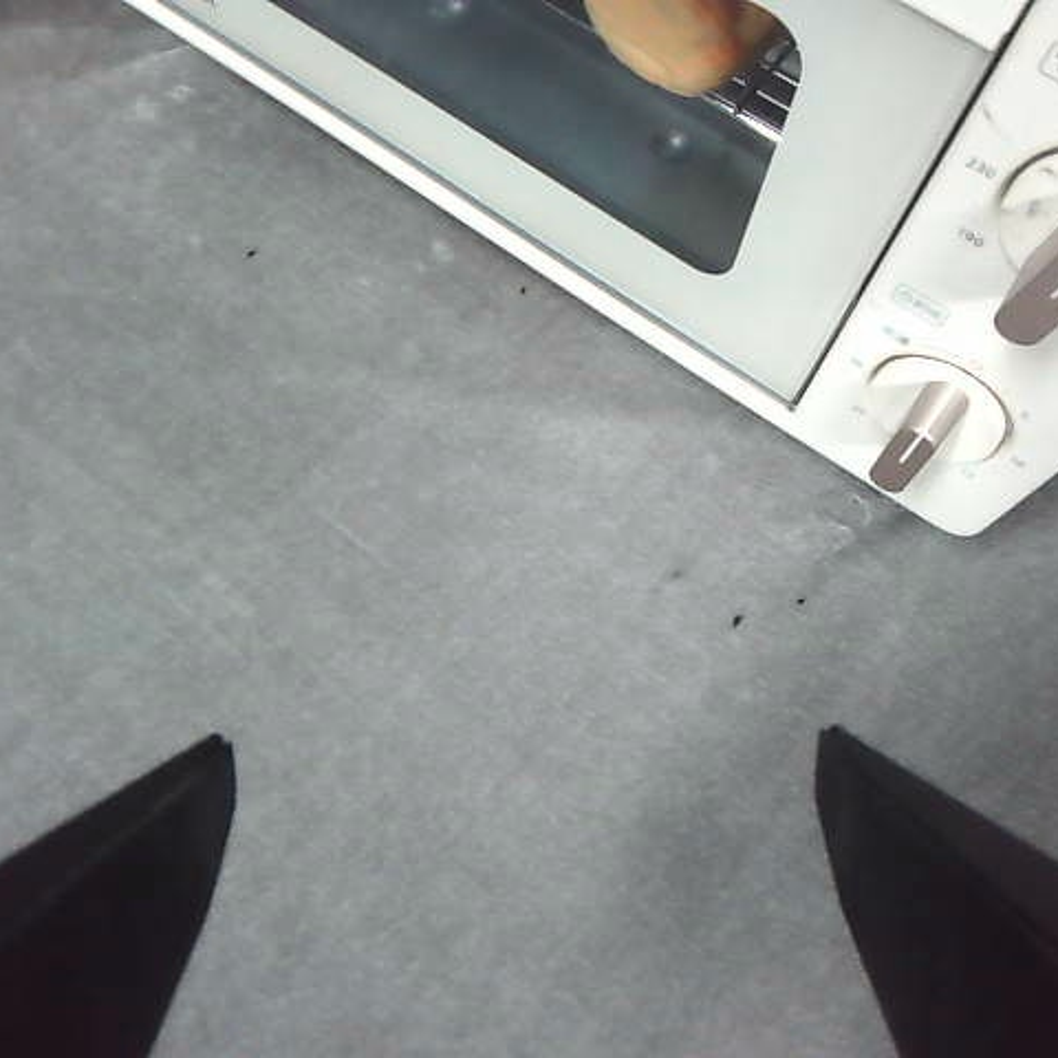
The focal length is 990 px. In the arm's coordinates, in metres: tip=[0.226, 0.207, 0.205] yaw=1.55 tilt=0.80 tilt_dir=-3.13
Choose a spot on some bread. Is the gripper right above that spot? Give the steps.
Bread: pixel (679, 36)
Spot straight below the gripper: (544, 890)
Offset right in the picture ≈ 0.035 m
Offset up in the picture ≈ 0.195 m
Picture right, in the arm's axes = (cos(yaw), sin(yaw)) = (cos(1.55), sin(1.55)) = (0.021, 1.000)
Picture up, in the arm's axes = (-sin(yaw), cos(yaw)) = (-1.000, 0.021)
Move = offset right · picture right + offset up · picture up = 0.035 · (0.021, 1.000) + 0.195 · (-1.000, 0.021) = (-0.194, 0.039) m
Goal = tip + move = (0.226, 0.207) + (-0.194, 0.039) = (0.032, 0.246) m
Length of the move = √((-0.194)² + 0.039²) = 0.198 m
Lined up (within 0.02 m)? 0.198 ≥ 0.02, so no
